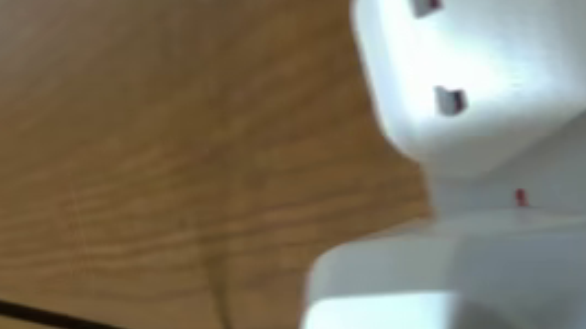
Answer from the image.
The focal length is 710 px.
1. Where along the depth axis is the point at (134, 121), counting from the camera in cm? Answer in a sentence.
The range from the camera to the point at (134, 121) is 27 cm.
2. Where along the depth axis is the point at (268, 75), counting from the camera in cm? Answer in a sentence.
The range from the camera to the point at (268, 75) is 21 cm.
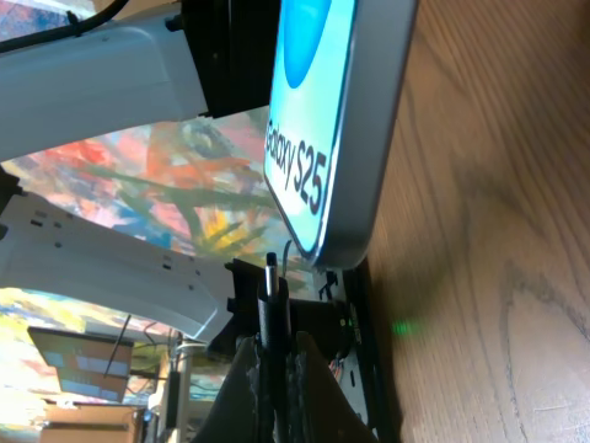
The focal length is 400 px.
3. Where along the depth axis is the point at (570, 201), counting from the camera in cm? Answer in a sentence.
The range from the camera to the point at (570, 201) is 26 cm.
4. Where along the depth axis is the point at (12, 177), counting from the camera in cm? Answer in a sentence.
The range from the camera to the point at (12, 177) is 29 cm.
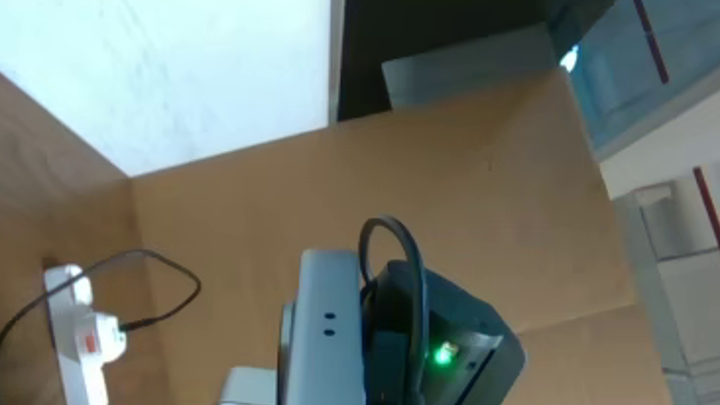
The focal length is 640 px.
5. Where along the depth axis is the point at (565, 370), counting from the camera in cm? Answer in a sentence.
The range from the camera to the point at (565, 370) is 102 cm.
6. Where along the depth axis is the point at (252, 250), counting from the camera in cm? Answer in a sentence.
The range from the camera to the point at (252, 250) is 106 cm.
